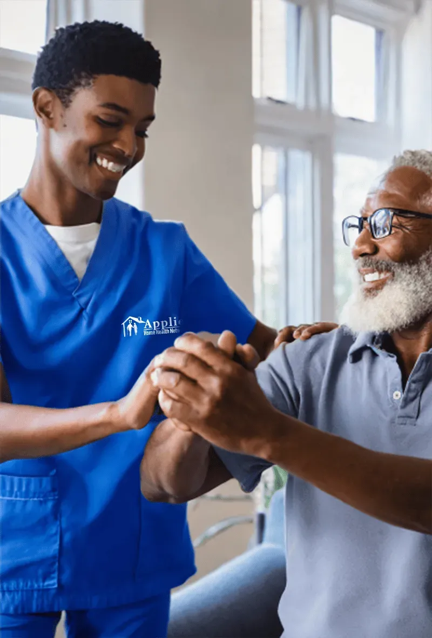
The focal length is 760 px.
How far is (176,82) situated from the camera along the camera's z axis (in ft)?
6.98

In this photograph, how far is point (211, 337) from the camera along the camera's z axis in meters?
1.43

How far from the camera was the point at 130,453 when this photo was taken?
1351mm

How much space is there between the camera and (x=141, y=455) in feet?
4.42

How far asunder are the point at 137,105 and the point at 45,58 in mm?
176

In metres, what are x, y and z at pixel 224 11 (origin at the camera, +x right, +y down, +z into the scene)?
(0.03, -0.89, 2.20)

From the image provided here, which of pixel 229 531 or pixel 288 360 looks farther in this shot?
pixel 229 531

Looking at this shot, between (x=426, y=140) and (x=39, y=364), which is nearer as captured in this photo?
(x=39, y=364)

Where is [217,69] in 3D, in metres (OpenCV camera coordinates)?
(0.00, -0.72, 2.22)

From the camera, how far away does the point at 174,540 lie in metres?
1.42

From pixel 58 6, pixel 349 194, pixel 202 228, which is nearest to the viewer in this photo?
pixel 58 6

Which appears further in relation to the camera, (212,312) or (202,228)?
(202,228)

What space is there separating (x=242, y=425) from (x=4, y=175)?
1079mm

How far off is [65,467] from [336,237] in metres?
2.06

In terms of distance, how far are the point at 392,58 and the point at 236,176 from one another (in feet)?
3.64

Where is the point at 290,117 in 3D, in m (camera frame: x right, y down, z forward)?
(0.29, -0.77, 2.93)

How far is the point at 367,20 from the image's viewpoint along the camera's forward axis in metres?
2.87

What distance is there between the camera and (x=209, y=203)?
7.34 ft

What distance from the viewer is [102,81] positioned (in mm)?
1273

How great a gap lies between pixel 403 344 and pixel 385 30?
2017 millimetres

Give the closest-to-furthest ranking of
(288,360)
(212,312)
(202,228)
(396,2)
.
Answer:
(288,360) < (212,312) < (202,228) < (396,2)

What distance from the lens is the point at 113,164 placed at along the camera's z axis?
51.3 inches

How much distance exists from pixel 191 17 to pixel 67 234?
1.02 metres
